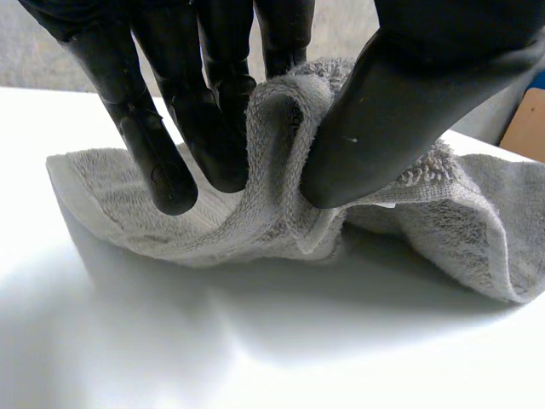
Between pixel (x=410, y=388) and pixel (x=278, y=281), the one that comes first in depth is pixel (x=410, y=388).
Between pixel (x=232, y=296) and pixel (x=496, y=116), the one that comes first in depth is pixel (x=232, y=296).
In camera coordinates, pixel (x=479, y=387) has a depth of 17.6 cm.
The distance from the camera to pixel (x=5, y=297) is 16.8 cm.
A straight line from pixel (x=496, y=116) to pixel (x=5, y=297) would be 148.1 cm long.
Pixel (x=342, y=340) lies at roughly 18.5 cm from the camera.
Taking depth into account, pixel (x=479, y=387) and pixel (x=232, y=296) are 14.2 cm apart.
